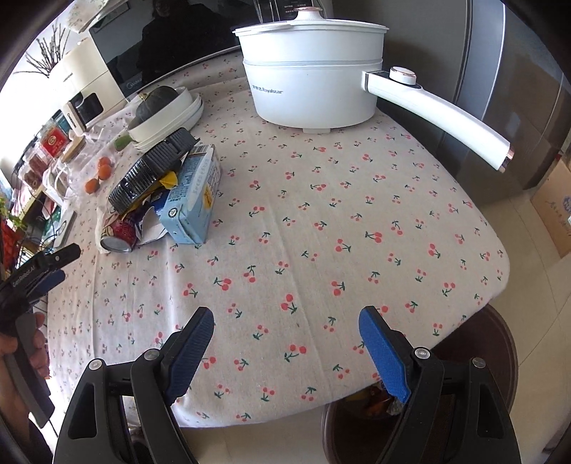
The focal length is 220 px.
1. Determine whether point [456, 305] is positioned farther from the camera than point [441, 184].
nope
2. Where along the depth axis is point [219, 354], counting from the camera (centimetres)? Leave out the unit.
16.8
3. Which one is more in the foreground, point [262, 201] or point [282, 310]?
point [282, 310]
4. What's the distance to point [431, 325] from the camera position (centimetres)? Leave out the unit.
15.5
